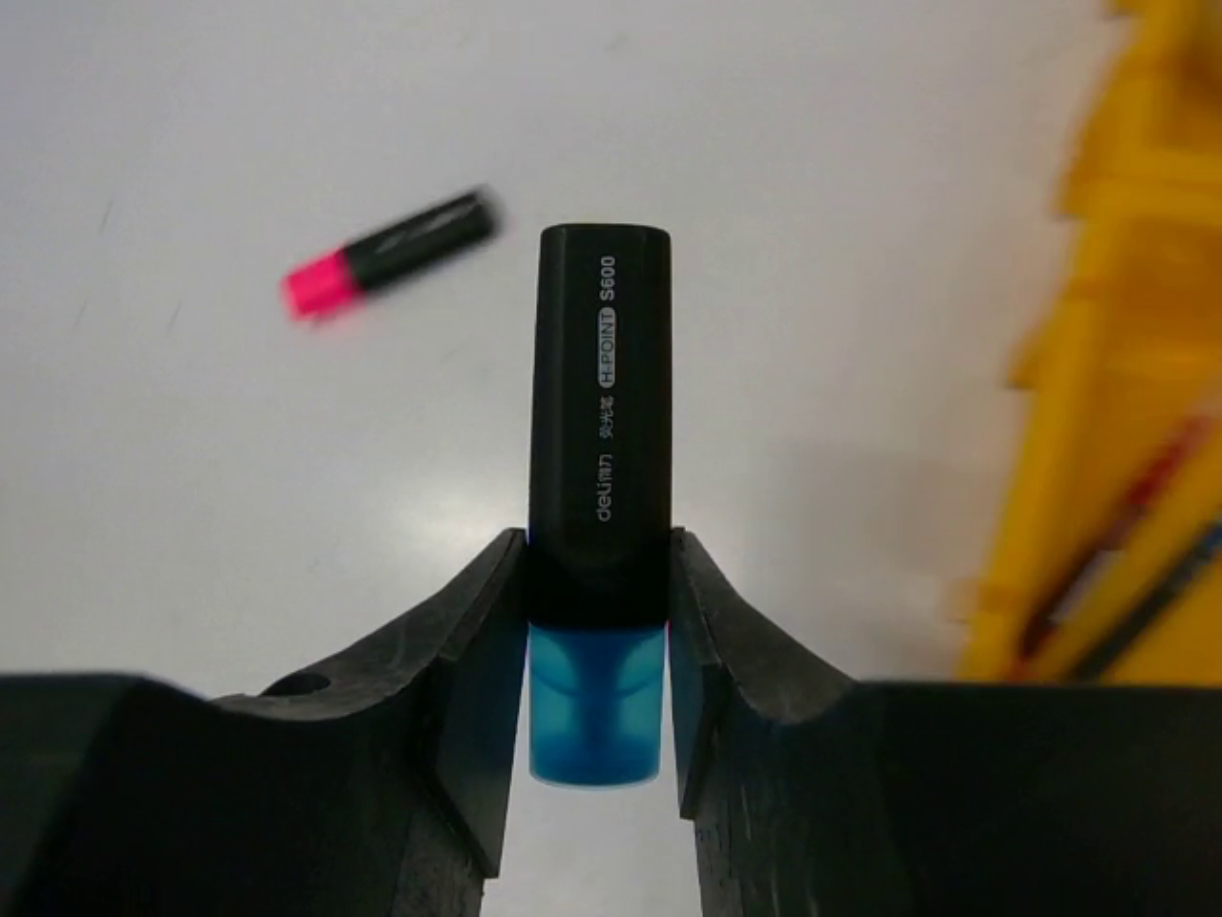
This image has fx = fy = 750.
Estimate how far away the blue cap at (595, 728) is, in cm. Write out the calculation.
True size ≈ 2.9 cm
Edge pixels: (594, 786), (597, 631)
Size in the image = √((597 - 594)² + (786 - 631)²) = 155 px
Depth = focal length · true size / size in the image = 750 · 2.9 / 155 = 14.0 cm
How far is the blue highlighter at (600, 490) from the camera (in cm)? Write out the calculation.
True size ≈ 10.2 cm
Edge pixels: (589, 786), (610, 225)
Size in the image = √((610 - 589)² + (786 - 225)²) = 561 px
Depth = focal length · true size / size in the image = 750 · 10.2 / 561 = 13.6 cm
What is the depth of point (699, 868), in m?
0.07
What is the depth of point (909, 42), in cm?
31.5
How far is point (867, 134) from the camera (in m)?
0.31
